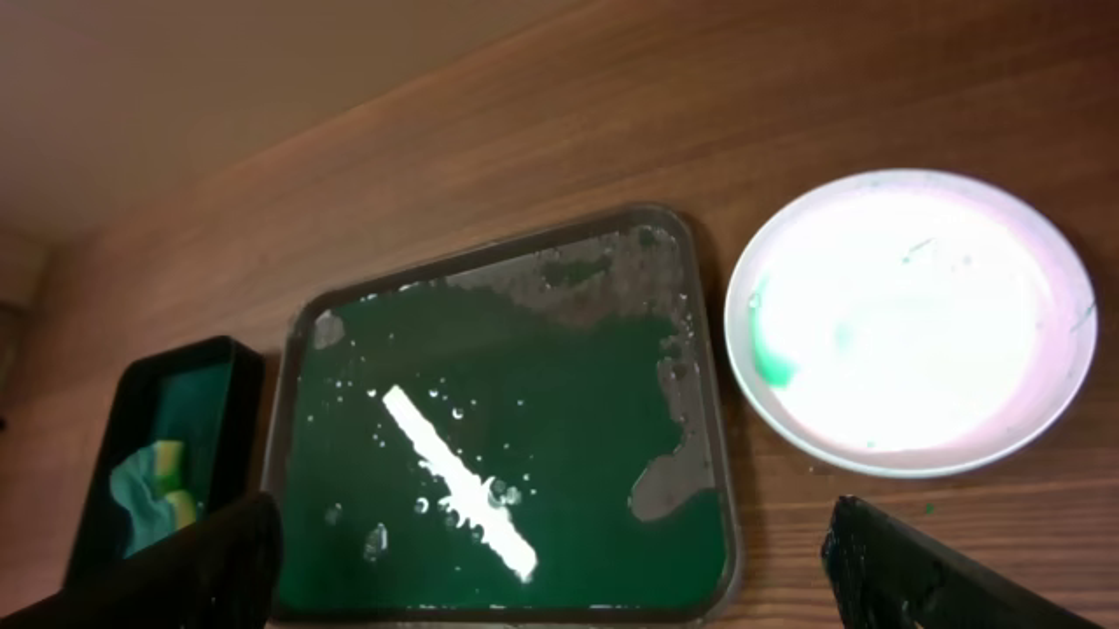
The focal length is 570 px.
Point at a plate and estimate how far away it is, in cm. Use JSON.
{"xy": [910, 324], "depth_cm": 34.6}
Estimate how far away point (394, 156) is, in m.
0.622
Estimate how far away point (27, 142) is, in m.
0.702
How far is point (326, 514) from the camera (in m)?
0.480
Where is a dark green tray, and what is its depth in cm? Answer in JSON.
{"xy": [577, 385], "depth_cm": 42.6}
